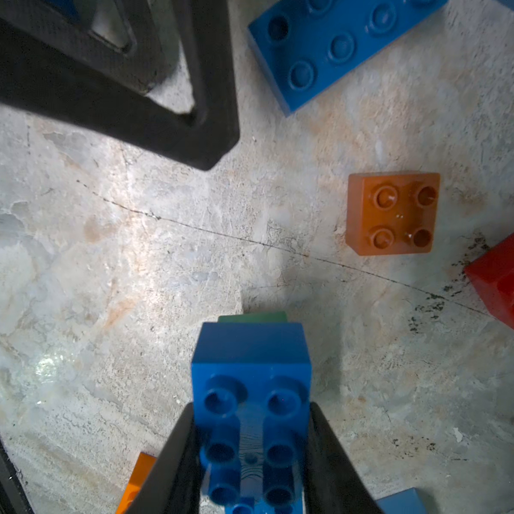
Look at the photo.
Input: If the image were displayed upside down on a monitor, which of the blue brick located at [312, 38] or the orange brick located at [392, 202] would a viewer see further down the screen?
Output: the blue brick
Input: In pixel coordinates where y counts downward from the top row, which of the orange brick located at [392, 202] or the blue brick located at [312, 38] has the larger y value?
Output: the orange brick
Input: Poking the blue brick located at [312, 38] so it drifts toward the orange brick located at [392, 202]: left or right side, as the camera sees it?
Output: left
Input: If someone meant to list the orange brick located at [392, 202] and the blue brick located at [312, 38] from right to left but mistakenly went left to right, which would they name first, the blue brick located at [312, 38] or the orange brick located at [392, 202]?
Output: the blue brick
